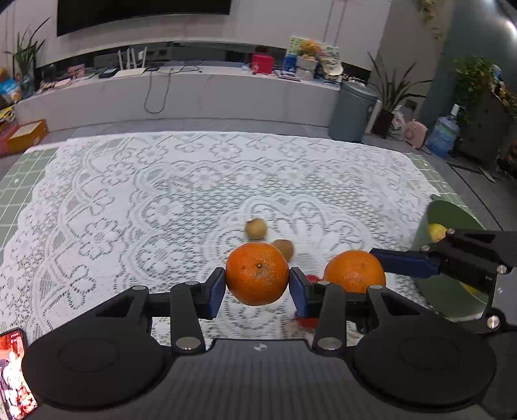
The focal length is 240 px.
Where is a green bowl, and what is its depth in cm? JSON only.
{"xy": [455, 299], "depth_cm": 20.6}
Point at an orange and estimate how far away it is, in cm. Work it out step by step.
Pixel: (257, 268)
Edges: (257, 242), (257, 305)
Size in the image = 305 - 242 = 63 px
Physical size ≈ 4.0 cm
Distance from the camera = focal length × physical size / size in the image = 240 × 4.0 / 63 = 15.2 cm
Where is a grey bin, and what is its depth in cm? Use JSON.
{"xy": [356, 99], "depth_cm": 127.1}
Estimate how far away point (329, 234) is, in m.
0.330
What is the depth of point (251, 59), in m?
1.445
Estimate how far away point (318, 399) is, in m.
0.040
